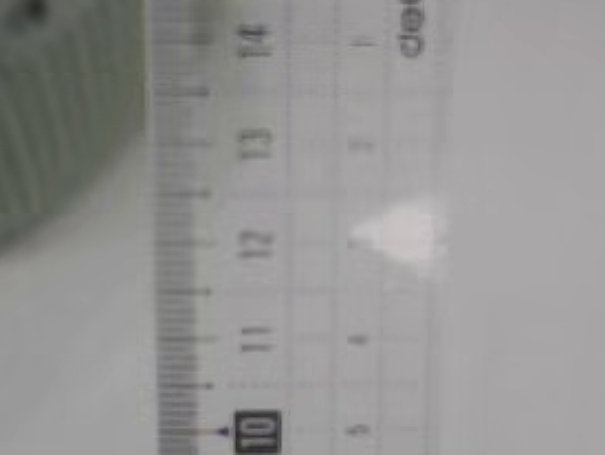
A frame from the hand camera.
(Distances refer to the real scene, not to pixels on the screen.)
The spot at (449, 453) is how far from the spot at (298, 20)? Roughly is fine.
about 17 centimeters

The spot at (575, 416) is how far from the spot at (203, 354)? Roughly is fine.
about 17 centimeters

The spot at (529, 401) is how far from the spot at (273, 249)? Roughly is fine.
about 17 centimeters

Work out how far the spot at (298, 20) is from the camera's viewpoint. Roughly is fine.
about 10 centimeters

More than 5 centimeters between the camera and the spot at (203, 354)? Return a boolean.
true

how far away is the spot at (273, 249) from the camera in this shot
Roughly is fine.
about 11 centimeters

